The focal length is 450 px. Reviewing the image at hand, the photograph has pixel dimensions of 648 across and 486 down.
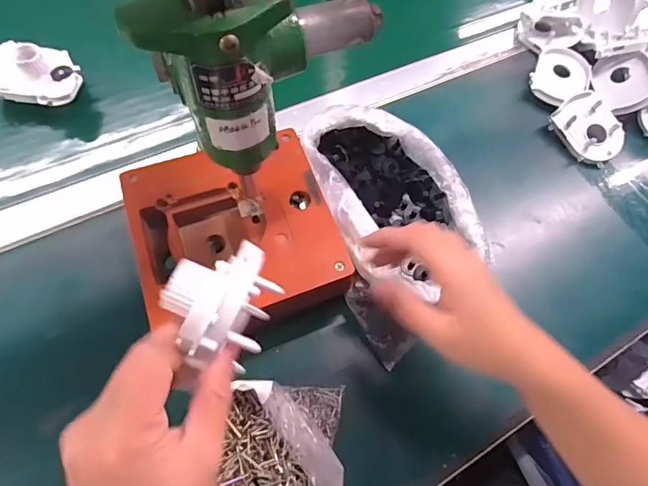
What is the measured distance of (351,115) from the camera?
42.7 centimetres

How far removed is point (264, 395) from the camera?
32.8 cm

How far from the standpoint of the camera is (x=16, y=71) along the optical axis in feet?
1.506

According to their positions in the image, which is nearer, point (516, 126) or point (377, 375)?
point (377, 375)

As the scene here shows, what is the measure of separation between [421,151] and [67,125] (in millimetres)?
385

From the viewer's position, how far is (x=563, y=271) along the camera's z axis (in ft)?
1.435

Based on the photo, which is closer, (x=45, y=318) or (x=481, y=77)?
(x=45, y=318)

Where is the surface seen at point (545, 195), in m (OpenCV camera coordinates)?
(0.246, -0.053, 0.470)

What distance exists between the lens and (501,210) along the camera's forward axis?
46.8 centimetres

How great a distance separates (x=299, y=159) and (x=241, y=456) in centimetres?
23.5

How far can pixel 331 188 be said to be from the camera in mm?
400

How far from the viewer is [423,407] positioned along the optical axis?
37.8 centimetres

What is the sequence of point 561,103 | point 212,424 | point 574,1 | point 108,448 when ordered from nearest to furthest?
point 108,448, point 212,424, point 561,103, point 574,1

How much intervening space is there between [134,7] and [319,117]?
25.3 cm

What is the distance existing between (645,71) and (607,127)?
92 mm

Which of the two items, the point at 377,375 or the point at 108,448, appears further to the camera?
the point at 377,375

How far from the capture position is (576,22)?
1.696ft

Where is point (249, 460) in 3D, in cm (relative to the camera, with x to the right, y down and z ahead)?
(-5.0, 15.0, 32.6)

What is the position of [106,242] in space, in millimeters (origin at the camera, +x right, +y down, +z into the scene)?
(-200, -2, 438)

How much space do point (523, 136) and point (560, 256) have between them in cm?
15.5

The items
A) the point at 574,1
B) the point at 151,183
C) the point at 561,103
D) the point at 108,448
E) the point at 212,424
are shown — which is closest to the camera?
the point at 108,448

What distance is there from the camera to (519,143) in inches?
19.68

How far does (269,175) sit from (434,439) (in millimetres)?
258
